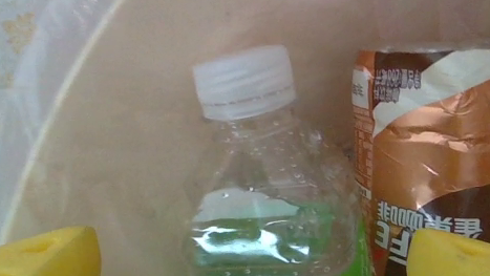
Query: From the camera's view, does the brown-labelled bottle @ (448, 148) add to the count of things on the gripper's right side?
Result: Yes
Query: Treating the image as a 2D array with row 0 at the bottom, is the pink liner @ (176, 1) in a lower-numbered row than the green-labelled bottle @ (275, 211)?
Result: No
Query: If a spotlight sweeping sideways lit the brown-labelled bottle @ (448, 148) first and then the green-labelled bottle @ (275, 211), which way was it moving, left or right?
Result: Left
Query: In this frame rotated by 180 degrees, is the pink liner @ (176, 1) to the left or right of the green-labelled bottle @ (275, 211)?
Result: Right
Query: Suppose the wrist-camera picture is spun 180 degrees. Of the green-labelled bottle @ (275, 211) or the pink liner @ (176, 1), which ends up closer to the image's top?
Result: The green-labelled bottle
